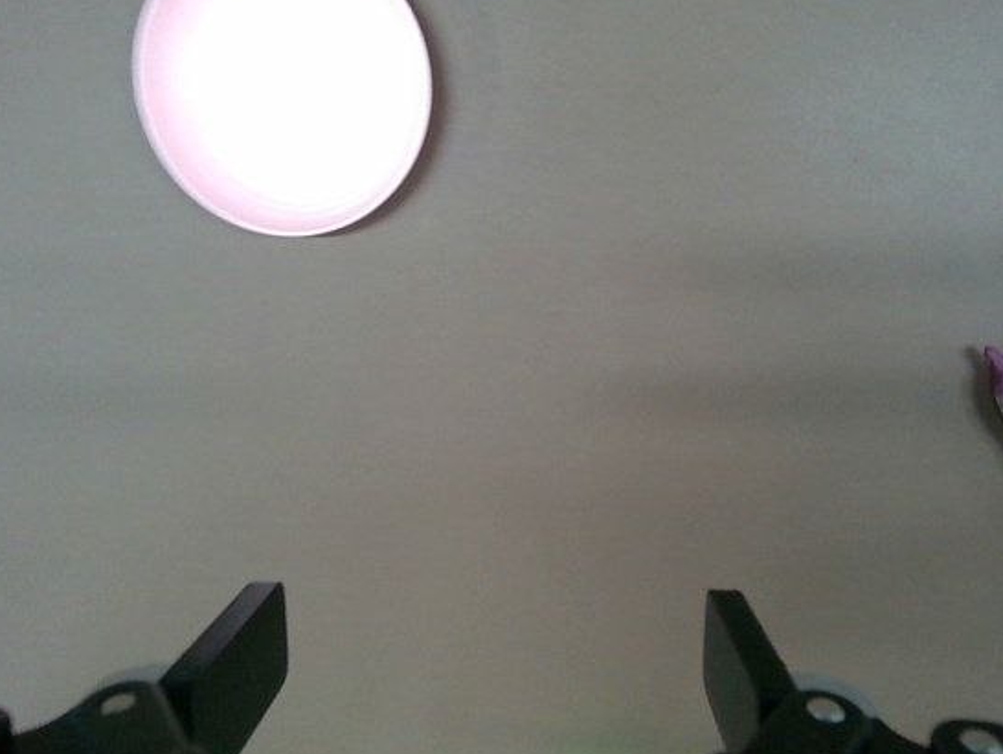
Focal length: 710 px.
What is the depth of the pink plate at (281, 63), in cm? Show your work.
Actual size ≈ 19.9 cm
Opposite edges: (135, 78), (430, 78)
Size in the image = 430 - 135 = 295 px
Depth = focal length × actual size / size in the image = 710 × 19.9 / 295 = 47.9 cm
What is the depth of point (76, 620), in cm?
60.3
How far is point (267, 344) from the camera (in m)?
0.539
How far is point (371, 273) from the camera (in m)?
0.523
